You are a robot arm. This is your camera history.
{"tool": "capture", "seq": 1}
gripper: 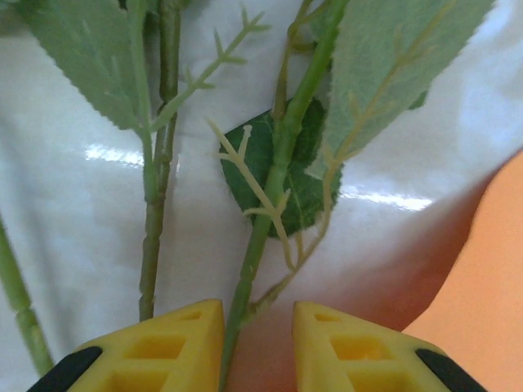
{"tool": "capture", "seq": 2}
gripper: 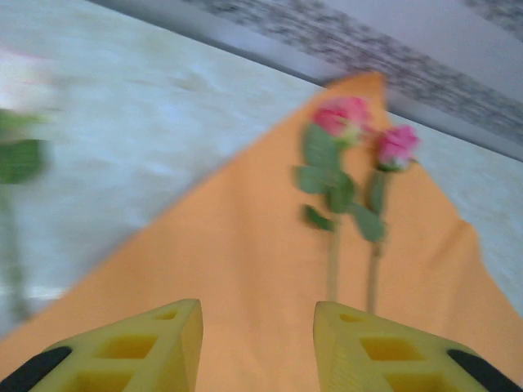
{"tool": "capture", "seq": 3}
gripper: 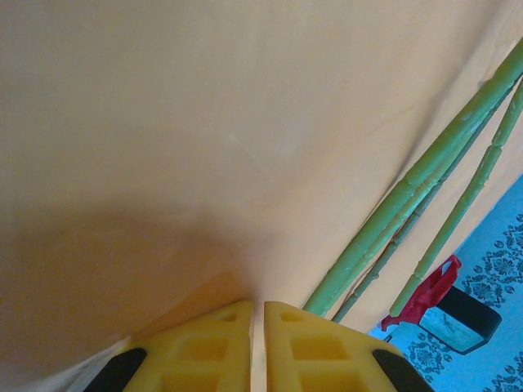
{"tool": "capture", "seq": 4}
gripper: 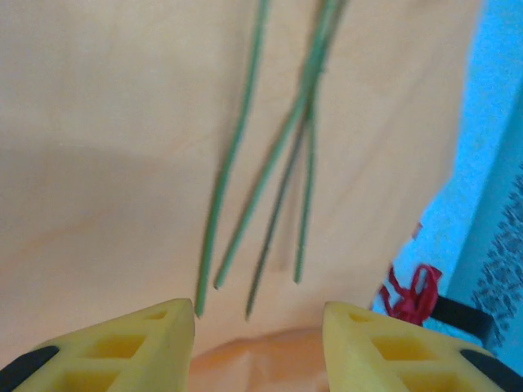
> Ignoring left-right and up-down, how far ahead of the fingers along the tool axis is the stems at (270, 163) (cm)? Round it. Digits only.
15
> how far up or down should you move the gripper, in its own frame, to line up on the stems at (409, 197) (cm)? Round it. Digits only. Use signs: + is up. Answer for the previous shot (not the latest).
2
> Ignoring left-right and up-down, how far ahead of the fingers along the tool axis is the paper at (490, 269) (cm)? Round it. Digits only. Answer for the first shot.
2
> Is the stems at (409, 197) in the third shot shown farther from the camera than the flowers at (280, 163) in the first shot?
Yes.
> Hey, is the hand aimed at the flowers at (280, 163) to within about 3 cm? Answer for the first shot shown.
No.
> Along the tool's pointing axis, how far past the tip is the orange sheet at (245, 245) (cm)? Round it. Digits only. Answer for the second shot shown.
22
